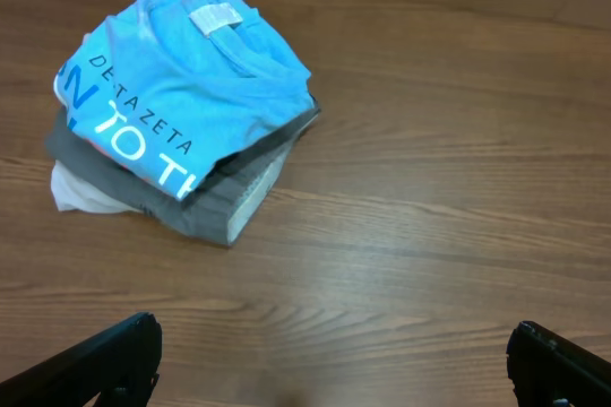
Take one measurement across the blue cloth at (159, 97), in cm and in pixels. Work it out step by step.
Real span ≈ 21.9 cm
Edges: (94, 144), (266, 23)
Span in pixels = sqrt((266 - 94)^2 + (144 - 23)^2) = 210 px
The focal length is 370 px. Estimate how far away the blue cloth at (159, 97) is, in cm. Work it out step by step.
Depth = focal length * real span / span in pixels = 370 * 21.9 / 210 = 38.6 cm
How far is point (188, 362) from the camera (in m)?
0.459
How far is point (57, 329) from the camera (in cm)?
45.3
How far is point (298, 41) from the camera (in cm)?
60.2
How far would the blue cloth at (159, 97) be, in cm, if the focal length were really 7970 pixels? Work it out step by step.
Depth = focal length * real span / span in pixels = 7970 * 21.9 / 210 = 831.2 cm
